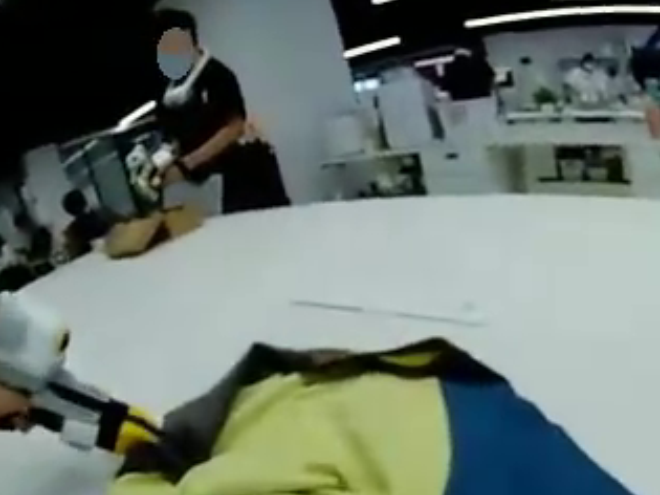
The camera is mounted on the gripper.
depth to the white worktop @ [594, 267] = 0.50 meters
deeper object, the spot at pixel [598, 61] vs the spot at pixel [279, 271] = the spot at pixel [598, 61]
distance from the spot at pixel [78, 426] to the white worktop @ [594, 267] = 0.60 meters
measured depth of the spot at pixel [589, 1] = 4.15 meters
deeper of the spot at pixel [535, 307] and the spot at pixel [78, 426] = the spot at pixel [535, 307]
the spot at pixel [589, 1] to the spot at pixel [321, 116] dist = 3.92 meters
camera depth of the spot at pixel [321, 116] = 3.36 meters
